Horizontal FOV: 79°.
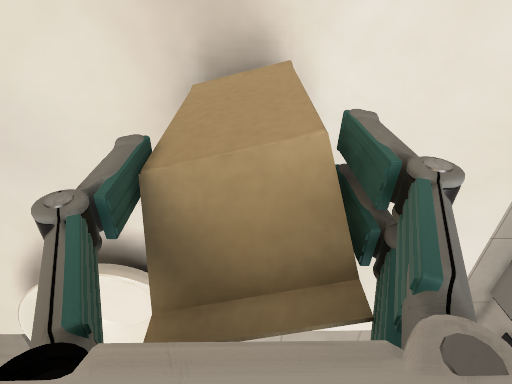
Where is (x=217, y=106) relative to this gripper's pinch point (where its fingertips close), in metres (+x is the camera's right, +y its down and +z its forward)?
(-0.016, -0.036, 0.034)

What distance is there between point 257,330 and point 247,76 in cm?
16.6

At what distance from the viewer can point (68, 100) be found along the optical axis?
26.3cm

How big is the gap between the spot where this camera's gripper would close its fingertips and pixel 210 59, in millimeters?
156

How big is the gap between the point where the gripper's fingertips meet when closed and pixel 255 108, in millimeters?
35

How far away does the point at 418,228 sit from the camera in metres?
0.066

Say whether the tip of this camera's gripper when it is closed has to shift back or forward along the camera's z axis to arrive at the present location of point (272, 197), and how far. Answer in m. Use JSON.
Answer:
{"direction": "back", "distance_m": 0.021}

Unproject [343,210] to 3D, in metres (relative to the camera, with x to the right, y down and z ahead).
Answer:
(0.030, 0.006, 0.105)

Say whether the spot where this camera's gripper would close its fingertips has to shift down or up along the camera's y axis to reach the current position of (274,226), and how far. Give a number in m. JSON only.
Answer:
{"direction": "down", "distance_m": 0.022}

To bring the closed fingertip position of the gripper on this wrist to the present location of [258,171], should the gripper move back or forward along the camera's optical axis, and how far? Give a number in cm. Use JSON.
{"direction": "back", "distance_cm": 1.9}

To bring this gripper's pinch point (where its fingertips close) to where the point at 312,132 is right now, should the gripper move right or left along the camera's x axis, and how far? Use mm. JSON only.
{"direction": "right", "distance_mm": 25}

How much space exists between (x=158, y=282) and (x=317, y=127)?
0.080 metres

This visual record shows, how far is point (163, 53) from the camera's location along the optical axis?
0.803 feet

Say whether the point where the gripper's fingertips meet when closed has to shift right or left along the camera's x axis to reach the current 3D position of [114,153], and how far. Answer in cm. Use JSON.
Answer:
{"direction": "left", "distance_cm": 5.0}

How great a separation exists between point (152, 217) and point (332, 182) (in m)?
0.067

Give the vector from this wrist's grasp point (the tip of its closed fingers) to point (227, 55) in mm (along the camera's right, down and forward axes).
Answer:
(-18, -100, 117)

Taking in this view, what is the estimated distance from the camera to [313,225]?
10.5 cm

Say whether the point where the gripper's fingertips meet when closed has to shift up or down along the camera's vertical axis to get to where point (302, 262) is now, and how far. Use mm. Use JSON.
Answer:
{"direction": "down", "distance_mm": 34}

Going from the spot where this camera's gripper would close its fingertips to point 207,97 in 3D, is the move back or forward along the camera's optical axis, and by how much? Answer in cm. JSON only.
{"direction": "forward", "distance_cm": 5.6}

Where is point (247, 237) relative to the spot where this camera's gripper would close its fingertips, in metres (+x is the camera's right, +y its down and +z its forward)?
(0.002, 0.026, -0.022)
